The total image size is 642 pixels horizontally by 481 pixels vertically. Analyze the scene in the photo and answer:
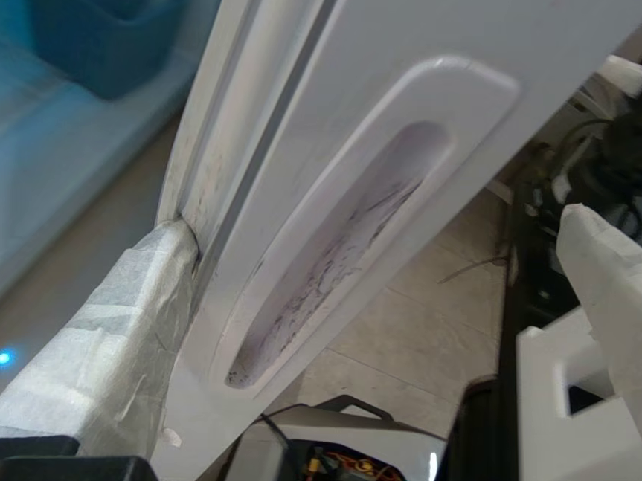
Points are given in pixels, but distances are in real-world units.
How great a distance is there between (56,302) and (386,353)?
1167mm

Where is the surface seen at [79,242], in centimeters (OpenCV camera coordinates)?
(-20.2, 0.2, 41.6)

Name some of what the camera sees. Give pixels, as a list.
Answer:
- recessed handle (341, 258)

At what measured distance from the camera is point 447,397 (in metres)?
1.450

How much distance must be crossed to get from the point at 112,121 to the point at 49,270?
0.146 metres

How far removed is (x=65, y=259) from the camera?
1.314ft

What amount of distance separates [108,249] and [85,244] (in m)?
0.019

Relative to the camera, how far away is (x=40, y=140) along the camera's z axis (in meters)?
0.400

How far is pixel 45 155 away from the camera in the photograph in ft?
1.296

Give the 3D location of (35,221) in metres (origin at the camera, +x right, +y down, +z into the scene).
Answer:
(-0.205, -0.014, 0.357)

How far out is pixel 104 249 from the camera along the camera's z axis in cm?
42.1

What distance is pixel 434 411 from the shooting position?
1399 millimetres

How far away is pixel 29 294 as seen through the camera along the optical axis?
14.57 inches

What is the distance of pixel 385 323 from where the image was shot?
148.3 cm
